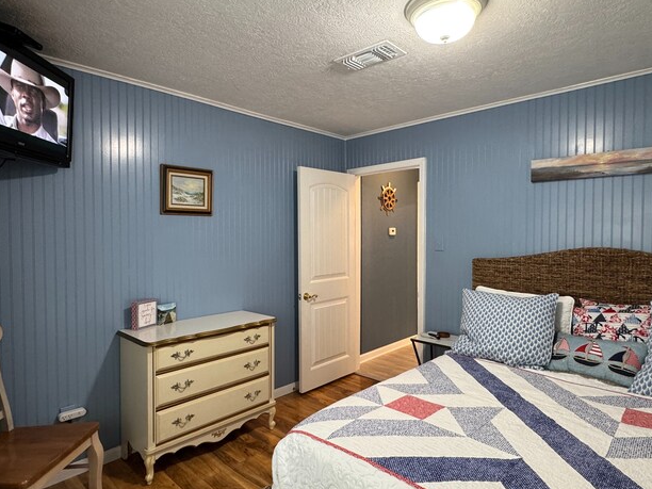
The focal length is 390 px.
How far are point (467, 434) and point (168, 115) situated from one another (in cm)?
270

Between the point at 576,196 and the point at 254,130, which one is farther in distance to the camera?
the point at 254,130

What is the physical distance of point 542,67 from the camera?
247cm

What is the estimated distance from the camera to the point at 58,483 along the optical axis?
2.31 meters

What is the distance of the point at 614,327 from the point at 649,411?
71 centimetres

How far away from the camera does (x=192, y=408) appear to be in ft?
8.24

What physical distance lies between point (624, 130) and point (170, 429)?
138 inches

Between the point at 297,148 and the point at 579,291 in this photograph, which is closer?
the point at 579,291

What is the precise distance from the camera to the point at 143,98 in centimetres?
269

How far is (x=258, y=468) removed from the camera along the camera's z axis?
2.49 m

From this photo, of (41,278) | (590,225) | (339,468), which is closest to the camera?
(339,468)

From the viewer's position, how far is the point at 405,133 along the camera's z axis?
3788mm

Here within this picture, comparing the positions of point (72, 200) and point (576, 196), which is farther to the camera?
point (576, 196)

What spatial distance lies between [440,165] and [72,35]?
2.83 metres

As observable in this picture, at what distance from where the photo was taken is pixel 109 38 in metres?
2.06

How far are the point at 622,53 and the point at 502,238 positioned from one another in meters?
1.42

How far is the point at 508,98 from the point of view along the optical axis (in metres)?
3.07

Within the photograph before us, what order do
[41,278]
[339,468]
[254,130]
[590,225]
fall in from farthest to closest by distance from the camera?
[254,130], [590,225], [41,278], [339,468]

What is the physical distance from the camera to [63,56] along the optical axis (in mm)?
2254

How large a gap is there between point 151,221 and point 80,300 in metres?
0.68

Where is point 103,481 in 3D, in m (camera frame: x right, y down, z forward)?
(-1.34, 1.43, 2.36)

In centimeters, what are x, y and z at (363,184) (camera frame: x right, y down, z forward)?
(44, -69, 455)

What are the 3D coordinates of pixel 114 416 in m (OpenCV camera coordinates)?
(-1.41, 1.14, 2.61)
